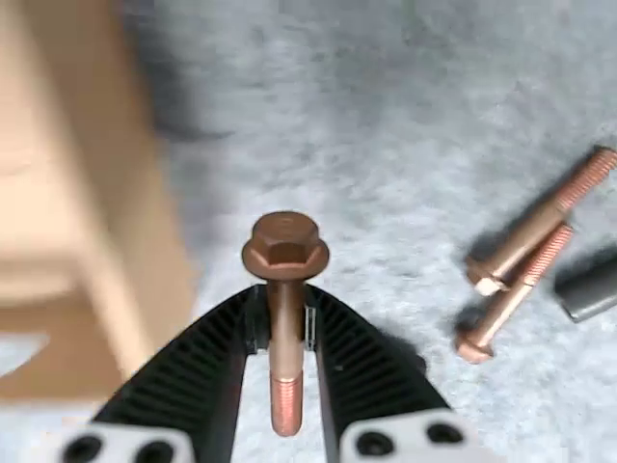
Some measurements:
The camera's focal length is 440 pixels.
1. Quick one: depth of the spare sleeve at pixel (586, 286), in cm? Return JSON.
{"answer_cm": 19.4}
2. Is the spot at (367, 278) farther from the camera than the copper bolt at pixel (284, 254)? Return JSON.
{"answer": true}
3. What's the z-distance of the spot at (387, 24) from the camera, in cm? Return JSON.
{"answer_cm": 16.5}
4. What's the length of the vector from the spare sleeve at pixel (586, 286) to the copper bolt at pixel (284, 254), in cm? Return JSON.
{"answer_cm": 15.9}
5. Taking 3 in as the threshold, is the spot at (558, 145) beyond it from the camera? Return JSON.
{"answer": true}
